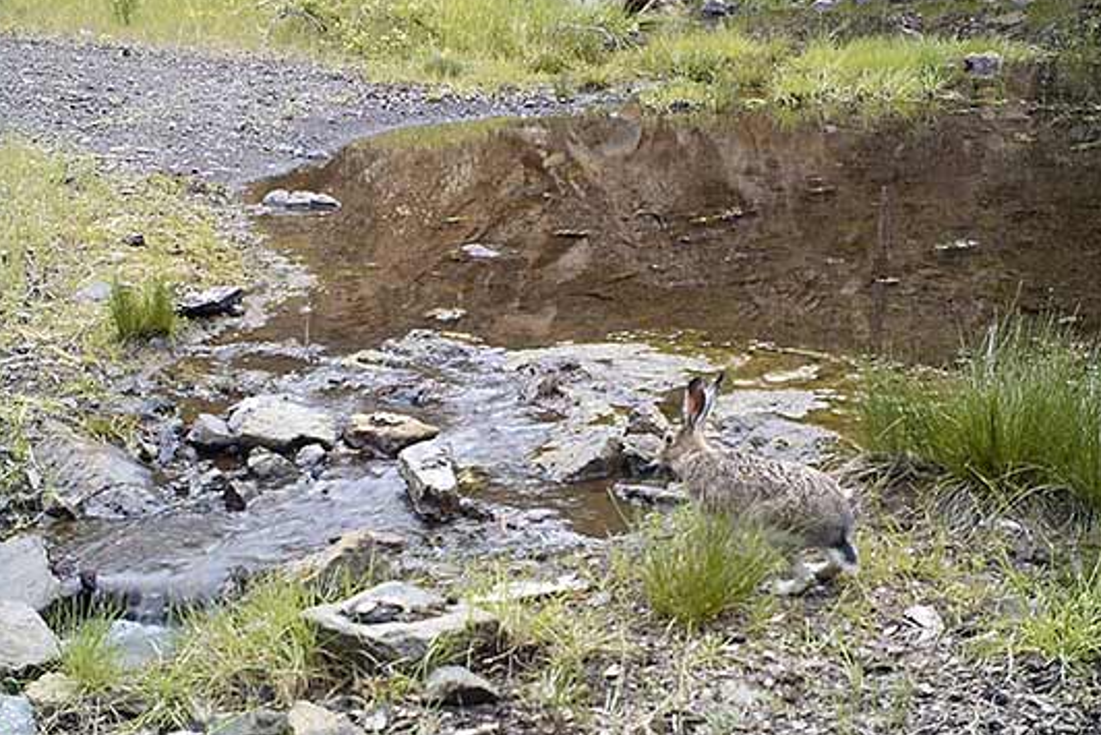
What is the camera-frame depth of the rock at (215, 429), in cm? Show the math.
Edge pixels: (186, 436), (236, 436)
Actual size parallel to the image plane ~ 18.6 cm
Size in pixels = 236 - 186 = 50 px
Focal length ~ 1410 px
Distance = focal length * actual size / size in pixels = 1410 * 18.6 / 50 = 524.5 cm
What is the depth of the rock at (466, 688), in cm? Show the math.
Edge pixels: (424, 691), (497, 691)
Actual size parallel to the image plane ~ 17.5 cm
Size in pixels = 497 - 424 = 73 px
Distance = focal length * actual size / size in pixels = 1410 * 17.5 / 73 = 338.0 cm
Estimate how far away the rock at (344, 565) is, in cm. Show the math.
Edge pixels: (284, 575), (405, 545)
Actual size parallel to the image plane ~ 36.2 cm
Size in pixels = sqrt((405 - 284)**2 + (575 - 545)**2) = 125 px
Distance = focal length * actual size / size in pixels = 1410 * 36.2 / 125 = 408.3 cm
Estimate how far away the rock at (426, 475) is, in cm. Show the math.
Edge pixels: (418, 442), (445, 520)
Actual size parallel to the image plane ~ 28.0 cm
Size in pixels = sqrt((445 - 418)**2 + (520 - 442)**2) = 83 px
Distance = focal length * actual size / size in pixels = 1410 * 28.0 / 83 = 475.7 cm
